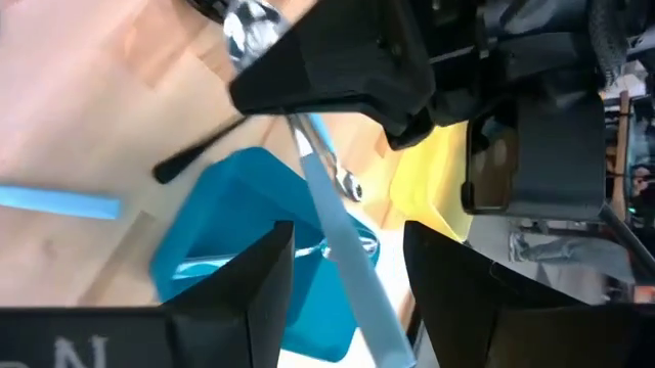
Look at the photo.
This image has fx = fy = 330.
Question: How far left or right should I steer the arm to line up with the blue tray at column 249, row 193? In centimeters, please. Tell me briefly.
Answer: From here, 8.0 cm left.

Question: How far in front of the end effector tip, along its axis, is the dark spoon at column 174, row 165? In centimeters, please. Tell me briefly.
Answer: About 14.9 cm along the axis.

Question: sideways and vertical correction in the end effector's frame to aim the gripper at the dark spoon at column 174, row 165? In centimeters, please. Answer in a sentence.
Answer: To line the gripper up with the dark spoon at column 174, row 165 in its own frame, it should move 12.7 cm left and 2.1 cm down.

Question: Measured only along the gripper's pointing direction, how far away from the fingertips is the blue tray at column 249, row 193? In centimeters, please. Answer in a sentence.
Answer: I'd say 18.6 cm.

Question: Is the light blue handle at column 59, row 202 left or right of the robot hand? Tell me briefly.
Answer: Left, I think.

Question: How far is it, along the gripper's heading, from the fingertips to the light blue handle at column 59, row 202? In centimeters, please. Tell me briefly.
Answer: 9.3 cm in the pointing direction.

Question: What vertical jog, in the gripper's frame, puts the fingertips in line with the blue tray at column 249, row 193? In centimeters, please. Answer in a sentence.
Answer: In gripper coordinates, the vertical correction needed to align with the blue tray at column 249, row 193 is 6.0 cm down.

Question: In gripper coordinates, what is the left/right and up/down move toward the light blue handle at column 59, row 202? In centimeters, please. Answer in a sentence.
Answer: The gripper should go 17.7 cm left and 2.8 cm down.

